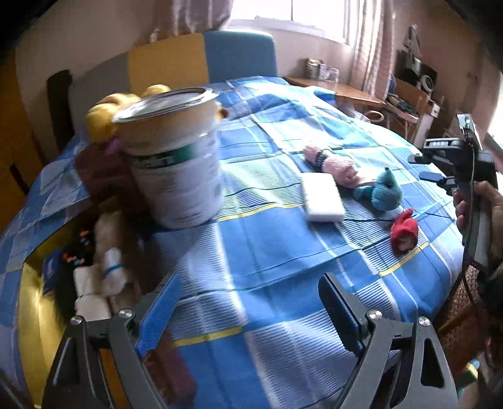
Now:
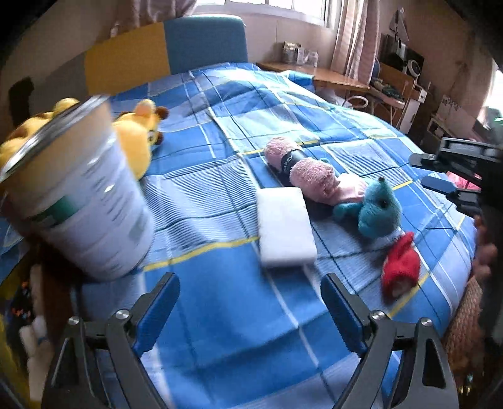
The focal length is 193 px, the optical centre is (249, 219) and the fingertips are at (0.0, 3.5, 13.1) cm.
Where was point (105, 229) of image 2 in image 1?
[203, 178]
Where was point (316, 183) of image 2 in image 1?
[341, 171]
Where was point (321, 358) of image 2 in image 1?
[353, 282]
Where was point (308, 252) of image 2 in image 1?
[338, 212]
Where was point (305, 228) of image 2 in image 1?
[336, 197]
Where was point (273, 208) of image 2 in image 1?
[312, 183]
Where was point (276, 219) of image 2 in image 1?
[315, 190]
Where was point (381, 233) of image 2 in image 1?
[388, 207]
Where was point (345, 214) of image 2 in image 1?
[362, 193]
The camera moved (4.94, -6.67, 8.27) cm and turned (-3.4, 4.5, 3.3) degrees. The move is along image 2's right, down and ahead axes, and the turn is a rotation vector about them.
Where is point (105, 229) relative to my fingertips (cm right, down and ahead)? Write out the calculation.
Match in image 1: (203, 178)
Lens distortion: too large to triangulate
Depth: about 13.2 cm
Right of the camera: about -12.4 cm
Down from the camera: about 0.9 cm
From the fingertips = (right, down, depth) - fingertips = (-12.4, 0.9, 13.2) - (0.0, 3.5, 13.1) = (-12.4, -2.6, 0.1) cm
Between the fingers? no
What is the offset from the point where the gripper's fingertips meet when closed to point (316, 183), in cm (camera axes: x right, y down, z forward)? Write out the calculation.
Match in image 1: (341, 171)
Lens distortion: too large to triangulate
Depth: about 22.4 cm
Right of the camera: about 8.2 cm
Down from the camera: about -4.4 cm
From the fingertips = (right, down, depth) - fingertips = (8.2, -4.4, 22.4) - (0.0, 3.5, 13.1) = (8.2, -7.9, 9.3) cm
Between the fingers? no
